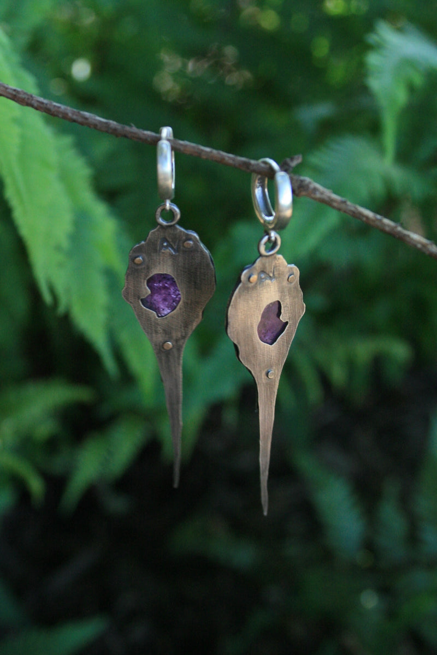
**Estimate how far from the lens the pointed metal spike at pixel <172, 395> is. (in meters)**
0.143

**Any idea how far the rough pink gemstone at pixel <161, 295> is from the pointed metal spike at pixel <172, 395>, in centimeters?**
1.7

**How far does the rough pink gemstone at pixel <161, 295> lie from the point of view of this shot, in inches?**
5.7

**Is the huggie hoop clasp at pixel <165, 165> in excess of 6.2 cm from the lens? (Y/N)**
Y

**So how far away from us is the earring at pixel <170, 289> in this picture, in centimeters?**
14.4

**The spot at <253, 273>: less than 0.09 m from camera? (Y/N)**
N

